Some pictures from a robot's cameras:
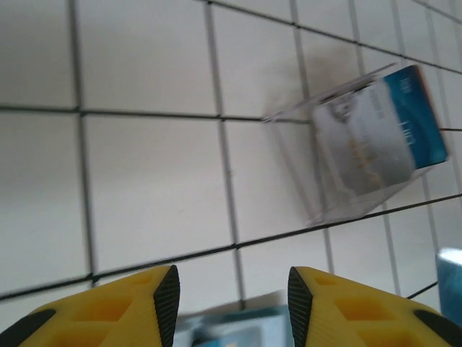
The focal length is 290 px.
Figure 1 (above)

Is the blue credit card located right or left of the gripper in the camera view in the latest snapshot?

Right.

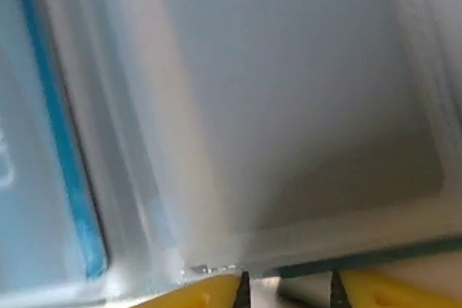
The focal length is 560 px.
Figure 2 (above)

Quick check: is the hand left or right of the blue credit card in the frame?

Right.

